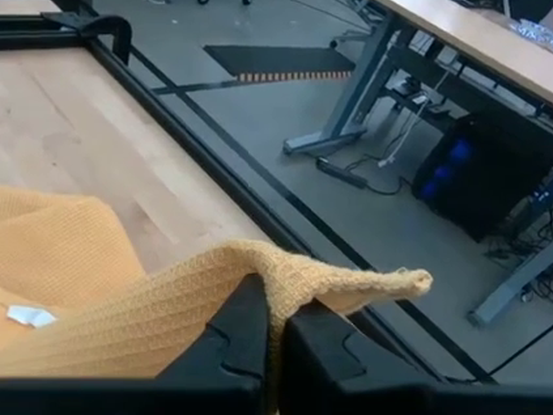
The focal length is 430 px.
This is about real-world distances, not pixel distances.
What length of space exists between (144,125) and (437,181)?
2.210 m

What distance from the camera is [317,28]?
13.697 ft

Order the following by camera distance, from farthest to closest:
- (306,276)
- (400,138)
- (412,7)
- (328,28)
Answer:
(328,28), (400,138), (412,7), (306,276)

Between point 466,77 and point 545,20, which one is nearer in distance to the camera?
point 466,77

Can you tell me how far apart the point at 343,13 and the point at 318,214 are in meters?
3.238

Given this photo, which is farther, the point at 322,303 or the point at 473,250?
the point at 473,250

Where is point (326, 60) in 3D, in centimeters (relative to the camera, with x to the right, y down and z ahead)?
(39.8, -121.1, 360.8)

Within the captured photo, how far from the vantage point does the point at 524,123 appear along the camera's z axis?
228.3 centimetres

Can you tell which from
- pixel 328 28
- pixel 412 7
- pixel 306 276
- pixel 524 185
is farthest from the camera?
pixel 328 28

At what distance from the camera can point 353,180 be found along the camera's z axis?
7.837ft

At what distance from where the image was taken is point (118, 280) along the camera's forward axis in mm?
356

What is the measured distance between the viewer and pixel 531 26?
2.683m

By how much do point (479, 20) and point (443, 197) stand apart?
36.04 inches

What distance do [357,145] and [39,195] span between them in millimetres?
2474

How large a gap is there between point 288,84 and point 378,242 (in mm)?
1459

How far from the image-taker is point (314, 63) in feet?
11.376

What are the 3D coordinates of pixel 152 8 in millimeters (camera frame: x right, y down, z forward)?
(-957, -1526, 3196)

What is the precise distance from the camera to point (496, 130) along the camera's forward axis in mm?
2325

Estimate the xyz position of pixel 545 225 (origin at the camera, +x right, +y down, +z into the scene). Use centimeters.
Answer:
(149.2, 10.5, 253.3)

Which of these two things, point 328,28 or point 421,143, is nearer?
point 421,143

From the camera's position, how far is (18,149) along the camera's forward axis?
0.451 meters

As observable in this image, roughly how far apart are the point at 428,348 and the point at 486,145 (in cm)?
117.5

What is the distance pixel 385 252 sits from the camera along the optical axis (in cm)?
207.3
